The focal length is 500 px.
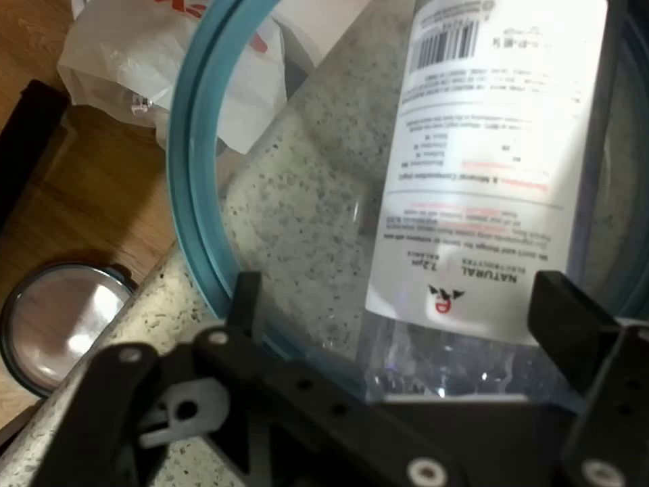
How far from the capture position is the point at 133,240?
107.3 cm

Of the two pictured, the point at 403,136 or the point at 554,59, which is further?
the point at 403,136

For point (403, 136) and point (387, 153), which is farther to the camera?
point (387, 153)

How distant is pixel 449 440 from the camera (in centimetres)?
8.7

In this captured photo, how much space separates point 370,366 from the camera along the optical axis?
0.668 ft

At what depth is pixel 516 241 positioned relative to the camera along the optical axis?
0.173 meters

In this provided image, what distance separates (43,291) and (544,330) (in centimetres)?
110.4

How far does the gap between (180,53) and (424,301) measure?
0.712 metres

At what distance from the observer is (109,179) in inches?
41.93

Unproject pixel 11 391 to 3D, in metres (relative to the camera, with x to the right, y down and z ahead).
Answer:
(-0.677, 0.320, 1.049)

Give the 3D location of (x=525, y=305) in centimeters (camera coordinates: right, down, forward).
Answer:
(6.9, 2.1, 17.2)

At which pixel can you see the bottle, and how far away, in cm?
(481, 170), 17.6 cm

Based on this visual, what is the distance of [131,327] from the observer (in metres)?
0.239

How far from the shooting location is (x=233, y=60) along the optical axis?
0.233 metres

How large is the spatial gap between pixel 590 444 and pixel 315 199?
0.189 meters

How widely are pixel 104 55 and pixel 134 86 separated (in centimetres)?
6.0

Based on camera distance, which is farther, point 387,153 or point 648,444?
point 387,153

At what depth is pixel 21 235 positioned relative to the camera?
1045mm
